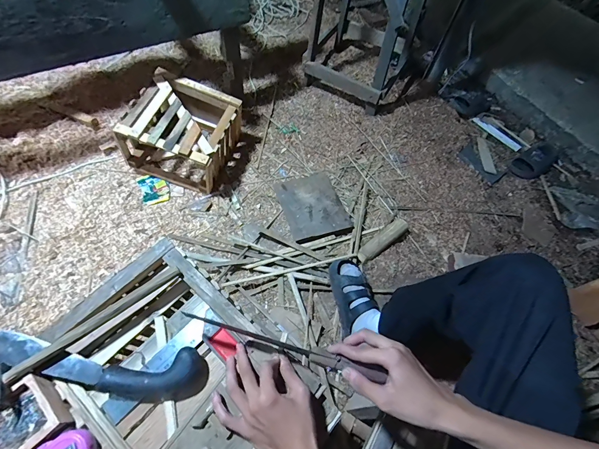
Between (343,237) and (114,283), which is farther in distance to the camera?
(343,237)

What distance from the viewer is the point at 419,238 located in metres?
1.078

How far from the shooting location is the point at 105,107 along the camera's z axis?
45.42 inches

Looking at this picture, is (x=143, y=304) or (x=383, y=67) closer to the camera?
(x=143, y=304)

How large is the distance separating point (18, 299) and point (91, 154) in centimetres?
52.8

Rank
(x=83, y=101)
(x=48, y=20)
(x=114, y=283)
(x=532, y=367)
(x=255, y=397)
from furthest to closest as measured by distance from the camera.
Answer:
(x=83, y=101), (x=48, y=20), (x=114, y=283), (x=532, y=367), (x=255, y=397)

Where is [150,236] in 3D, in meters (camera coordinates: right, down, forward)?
(-0.492, 0.041, 0.999)

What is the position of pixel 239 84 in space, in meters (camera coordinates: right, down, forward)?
(-0.234, -0.549, 1.182)

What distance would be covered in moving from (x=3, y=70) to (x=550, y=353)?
52.53 inches

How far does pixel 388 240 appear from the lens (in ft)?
3.268

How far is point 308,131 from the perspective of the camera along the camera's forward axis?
1307mm

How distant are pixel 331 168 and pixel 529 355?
89.5cm

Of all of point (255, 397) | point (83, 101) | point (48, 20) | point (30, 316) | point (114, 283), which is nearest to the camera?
point (255, 397)

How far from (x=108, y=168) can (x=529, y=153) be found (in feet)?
5.881

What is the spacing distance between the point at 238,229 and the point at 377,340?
0.714 metres

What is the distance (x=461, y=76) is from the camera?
1788 mm

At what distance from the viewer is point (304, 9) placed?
1.905 m

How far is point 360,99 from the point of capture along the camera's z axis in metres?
1.402

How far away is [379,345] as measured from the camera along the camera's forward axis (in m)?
0.403

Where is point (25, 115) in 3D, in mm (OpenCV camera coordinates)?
(-974, -387, 1076)

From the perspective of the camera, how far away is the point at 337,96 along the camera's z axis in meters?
1.453

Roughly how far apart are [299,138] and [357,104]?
364 mm

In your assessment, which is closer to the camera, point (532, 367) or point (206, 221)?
point (532, 367)
